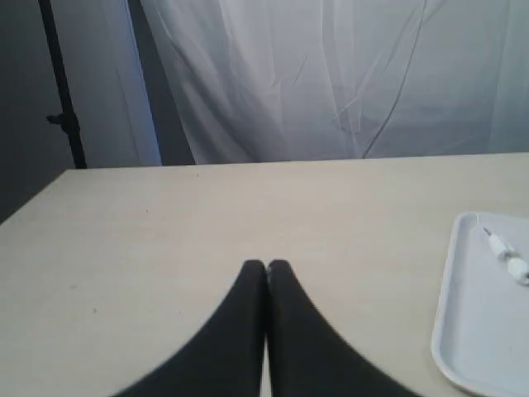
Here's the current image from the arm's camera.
The straight-line distance between the gripper tips and the tray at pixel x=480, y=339 is 30.2 centimeters.
